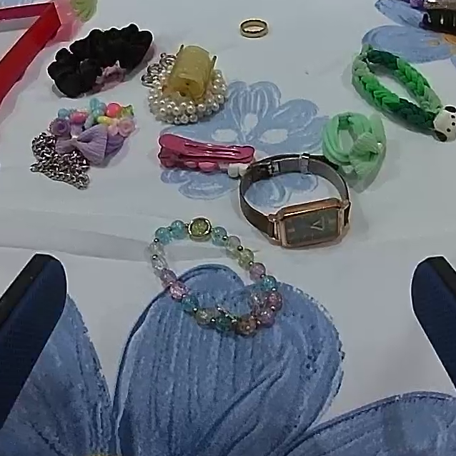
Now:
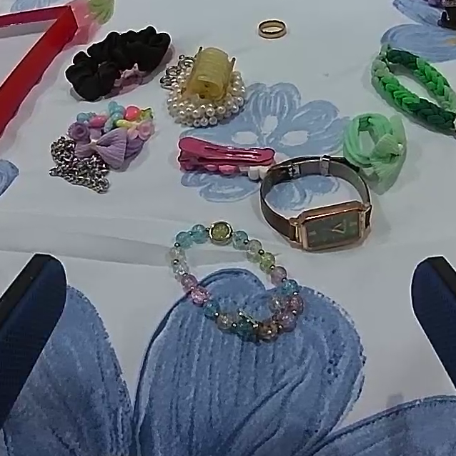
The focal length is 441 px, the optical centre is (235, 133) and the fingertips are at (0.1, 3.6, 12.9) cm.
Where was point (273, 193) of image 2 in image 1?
[252, 190]
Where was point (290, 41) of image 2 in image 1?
[271, 40]
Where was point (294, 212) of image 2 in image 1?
[273, 209]
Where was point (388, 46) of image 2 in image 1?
[369, 47]
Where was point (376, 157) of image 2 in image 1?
[355, 155]
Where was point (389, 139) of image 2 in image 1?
[369, 138]
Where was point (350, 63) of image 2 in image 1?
[331, 62]
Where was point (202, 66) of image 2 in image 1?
[183, 63]
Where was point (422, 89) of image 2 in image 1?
[402, 89]
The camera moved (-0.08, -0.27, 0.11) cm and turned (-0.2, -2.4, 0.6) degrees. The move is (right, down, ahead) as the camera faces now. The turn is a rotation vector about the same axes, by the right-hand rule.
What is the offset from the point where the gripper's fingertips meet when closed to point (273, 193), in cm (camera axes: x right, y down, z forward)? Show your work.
Same point in image 1: (252, 190)
Lens distortion: small
Corrected for the turn = (252, 190) rotated by (0.2, 2.4, -0.6) degrees = (271, 188)
Shift in y = 188 - 193 = -5 px, too small to triangulate
Estimated depth ~ 24.5 cm
Right of the camera = (x - centre x) * depth / focal length = (273 - 235) * 24.5 / 441 = 2.1 cm
Down from the camera = (y - centre y) * depth / focal length = (193 - 133) * 24.5 / 441 = 3.3 cm
Offset = (right, down, depth) - fingertips = (2.1, 3.3, 24.5) - (0.1, 3.6, 12.9) = (2.0, -0.3, 11.6) cm
Is that point where the fingertips would close? no
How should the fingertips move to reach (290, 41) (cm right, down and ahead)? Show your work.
Same point in image 1: (271, 40)
Lens distortion: small
Corrected for the turn = (271, 40) rotated by (0.2, 2.4, -0.6) degrees = (289, 38)
Shift in y = 38 - 41 = -3 px, too small to triangulate
Estimated depth ~ 34.5 cm
Right of the camera ~ 4.4 cm
Down from the camera ~ -7.4 cm
Offset = (right, down, depth) - fingertips = (4.4, -7.4, 34.5) - (0.1, 3.6, 12.9) = (4.3, -11.0, 21.6) cm
Is that point where the fingertips would close? no
